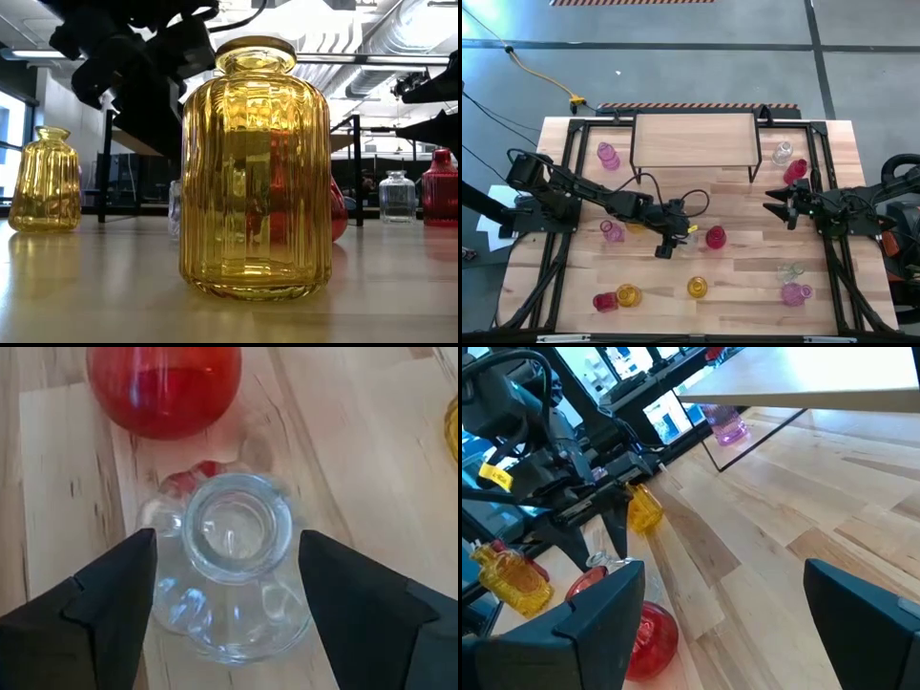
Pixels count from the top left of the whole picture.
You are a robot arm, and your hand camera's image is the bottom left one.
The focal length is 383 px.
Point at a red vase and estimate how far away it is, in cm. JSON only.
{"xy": [162, 352], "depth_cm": 13.5}
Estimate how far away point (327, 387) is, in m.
0.199
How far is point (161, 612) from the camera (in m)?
0.155
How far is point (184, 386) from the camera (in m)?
0.147
